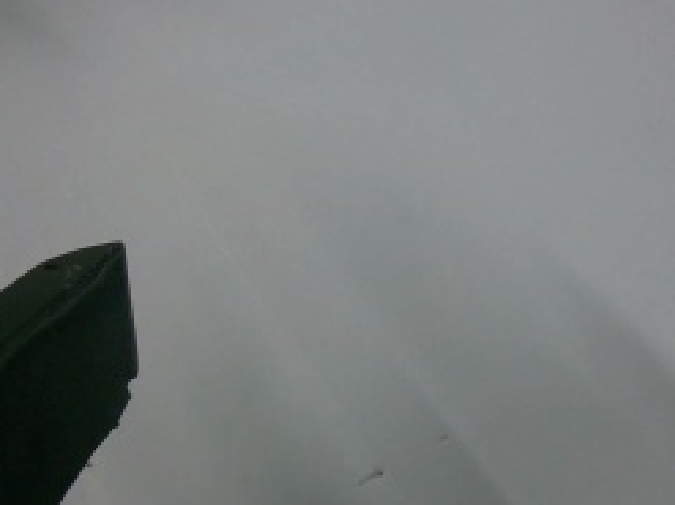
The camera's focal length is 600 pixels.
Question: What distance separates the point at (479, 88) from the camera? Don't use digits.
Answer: twenty-one centimetres

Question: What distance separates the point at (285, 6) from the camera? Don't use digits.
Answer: twenty-three centimetres

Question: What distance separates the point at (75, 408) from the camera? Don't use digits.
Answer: seven centimetres

